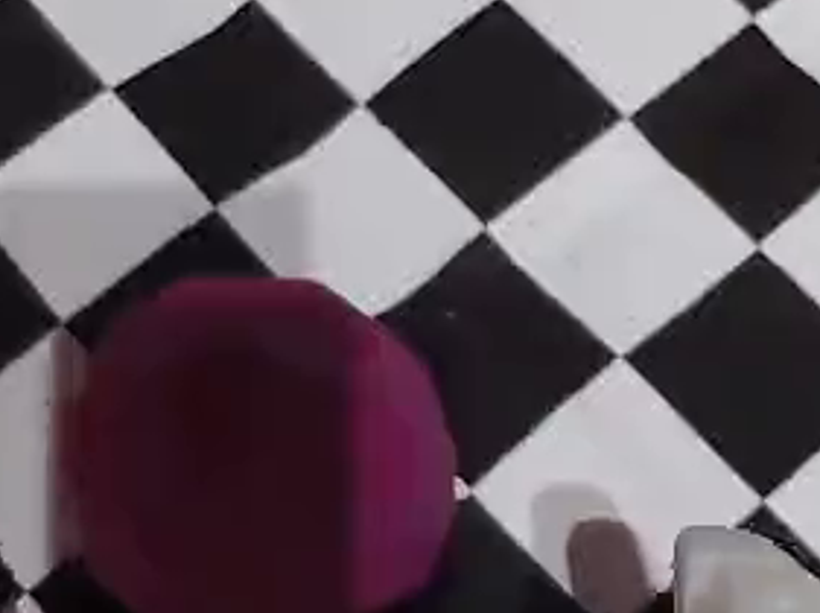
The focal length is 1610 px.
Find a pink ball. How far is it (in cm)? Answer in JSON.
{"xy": [258, 465], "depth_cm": 12.4}
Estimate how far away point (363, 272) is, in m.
0.163
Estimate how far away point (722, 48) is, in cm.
17.5
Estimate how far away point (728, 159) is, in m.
0.169
